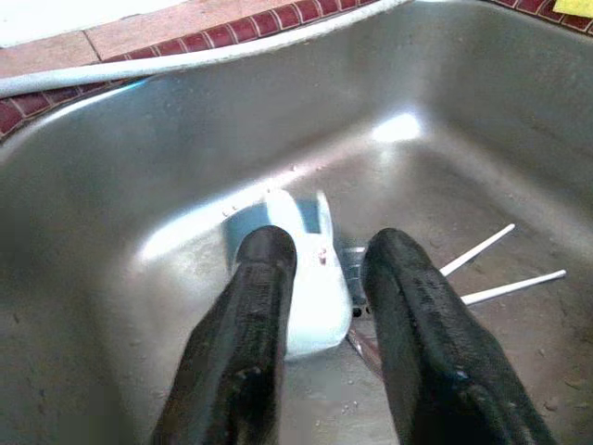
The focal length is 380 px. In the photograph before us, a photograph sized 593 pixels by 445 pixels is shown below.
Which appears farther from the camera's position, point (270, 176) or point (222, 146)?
point (270, 176)

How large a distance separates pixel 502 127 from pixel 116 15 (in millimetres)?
334

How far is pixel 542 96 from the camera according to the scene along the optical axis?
29.7cm

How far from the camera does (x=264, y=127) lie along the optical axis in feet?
1.018

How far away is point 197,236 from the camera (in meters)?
0.322

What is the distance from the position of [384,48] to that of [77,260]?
0.951ft

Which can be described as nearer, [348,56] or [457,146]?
[348,56]

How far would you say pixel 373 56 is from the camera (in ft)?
1.057

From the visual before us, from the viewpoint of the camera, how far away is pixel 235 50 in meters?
0.248

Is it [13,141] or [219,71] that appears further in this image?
[219,71]

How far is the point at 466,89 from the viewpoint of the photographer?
344mm

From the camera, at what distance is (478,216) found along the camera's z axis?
0.335 m

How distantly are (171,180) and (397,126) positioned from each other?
0.768ft

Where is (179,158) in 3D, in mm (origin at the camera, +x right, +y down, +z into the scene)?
(-90, -46, 281)

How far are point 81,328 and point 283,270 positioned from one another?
194 mm

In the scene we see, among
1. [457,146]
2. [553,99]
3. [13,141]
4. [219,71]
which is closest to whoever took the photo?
[13,141]

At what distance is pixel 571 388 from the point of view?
25.4 centimetres

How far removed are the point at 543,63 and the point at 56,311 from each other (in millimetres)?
373

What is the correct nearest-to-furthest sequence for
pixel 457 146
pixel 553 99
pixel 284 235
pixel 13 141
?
pixel 284 235
pixel 13 141
pixel 553 99
pixel 457 146

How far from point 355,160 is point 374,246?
0.969ft

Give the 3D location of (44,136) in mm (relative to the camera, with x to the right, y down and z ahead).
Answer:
(-145, -47, 212)

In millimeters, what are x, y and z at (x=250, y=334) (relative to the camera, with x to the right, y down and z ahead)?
(-8, 19, 61)

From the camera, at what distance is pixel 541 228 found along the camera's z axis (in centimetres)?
31.7
